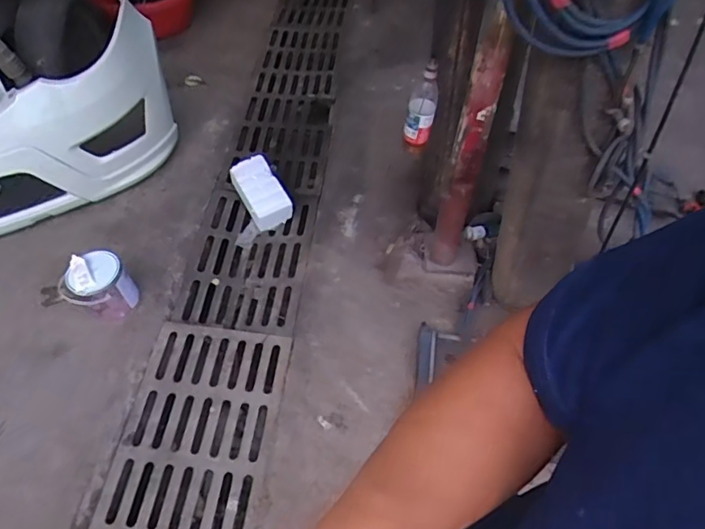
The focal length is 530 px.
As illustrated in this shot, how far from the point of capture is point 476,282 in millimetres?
1749

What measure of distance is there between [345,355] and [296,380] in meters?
0.165

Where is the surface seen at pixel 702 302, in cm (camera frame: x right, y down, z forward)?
(15.6, 1.7, 23.7)

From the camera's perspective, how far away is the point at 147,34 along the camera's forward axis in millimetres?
2062

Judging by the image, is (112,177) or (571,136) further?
(112,177)

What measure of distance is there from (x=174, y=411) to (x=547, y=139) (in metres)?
1.236

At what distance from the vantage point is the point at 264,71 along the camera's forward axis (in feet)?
8.902

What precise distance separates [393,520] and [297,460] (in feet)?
3.977

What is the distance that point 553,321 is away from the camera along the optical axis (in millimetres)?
329

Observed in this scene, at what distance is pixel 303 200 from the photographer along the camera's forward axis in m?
2.101

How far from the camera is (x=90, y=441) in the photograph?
4.798 feet

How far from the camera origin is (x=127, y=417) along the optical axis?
4.936 ft

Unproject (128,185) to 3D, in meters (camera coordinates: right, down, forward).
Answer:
(-0.875, -0.309, 2.070)

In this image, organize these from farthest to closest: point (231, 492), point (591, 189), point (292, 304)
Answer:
1. point (292, 304)
2. point (231, 492)
3. point (591, 189)

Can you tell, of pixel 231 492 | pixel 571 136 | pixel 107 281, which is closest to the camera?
pixel 571 136

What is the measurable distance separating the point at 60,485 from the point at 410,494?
1.437 meters

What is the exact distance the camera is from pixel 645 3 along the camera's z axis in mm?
915

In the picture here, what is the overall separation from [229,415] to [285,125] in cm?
155.2

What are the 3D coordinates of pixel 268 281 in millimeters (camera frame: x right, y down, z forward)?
(-295, 59, 1870)

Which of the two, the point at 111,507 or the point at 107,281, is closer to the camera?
the point at 111,507

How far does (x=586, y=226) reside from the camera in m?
1.396

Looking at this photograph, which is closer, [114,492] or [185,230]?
[114,492]

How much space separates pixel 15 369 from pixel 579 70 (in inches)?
66.69
